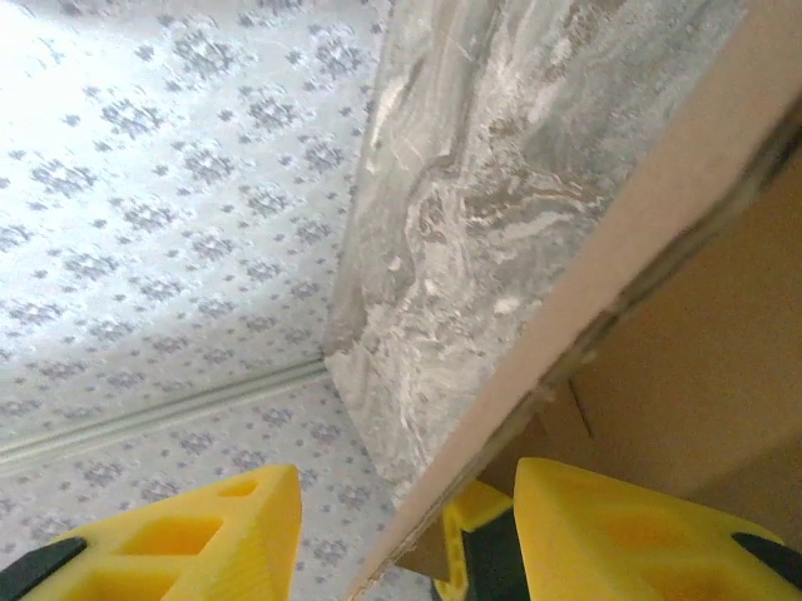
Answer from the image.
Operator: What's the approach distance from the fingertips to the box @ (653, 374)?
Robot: 17.1 cm
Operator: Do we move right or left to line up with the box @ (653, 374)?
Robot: Right
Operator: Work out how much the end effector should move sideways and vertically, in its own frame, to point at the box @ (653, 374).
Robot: 14.7 cm to the right, 9.0 cm down
